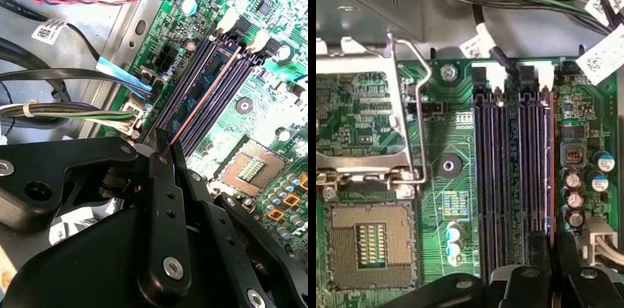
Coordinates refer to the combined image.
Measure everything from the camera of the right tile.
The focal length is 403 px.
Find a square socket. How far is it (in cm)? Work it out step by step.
Position in the image: (372, 241)
Edge pixels: (327, 246), (414, 246)
Size in pixels = 414 - 327 = 87 px
Actual size ≈ 4.1 cm
Distance from the camera = focal length × actual size / size in pixels = 403 × 4.1 / 87 = 19.0 cm
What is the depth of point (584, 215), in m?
0.185
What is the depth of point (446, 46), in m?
0.195
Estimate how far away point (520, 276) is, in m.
0.114
